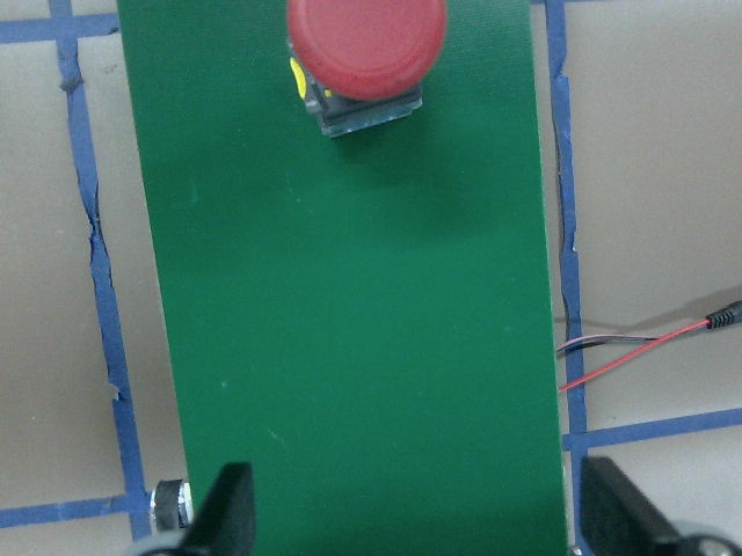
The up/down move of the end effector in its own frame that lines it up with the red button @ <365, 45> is 12.0 centimeters up.
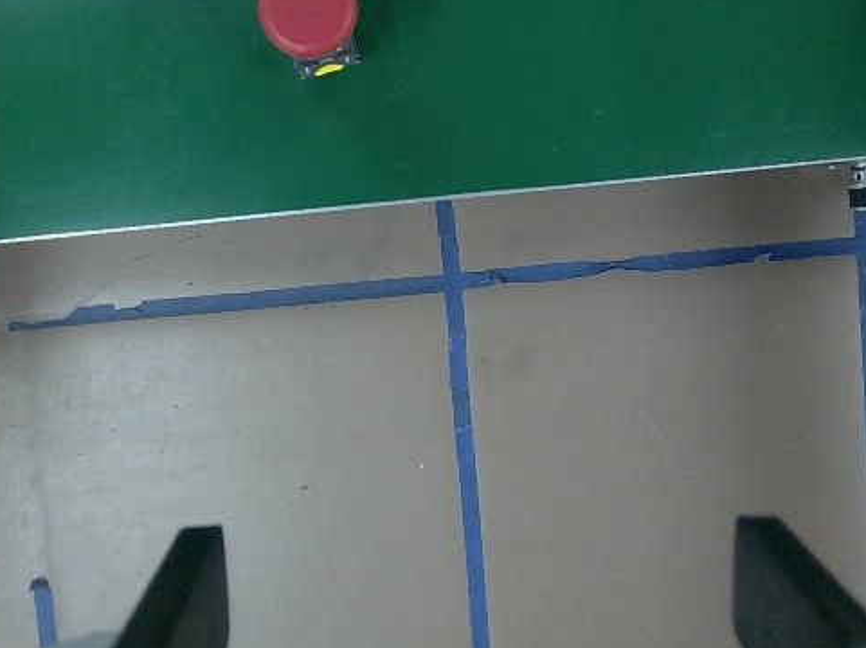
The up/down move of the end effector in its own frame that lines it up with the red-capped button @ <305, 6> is 13.1 centimeters up.
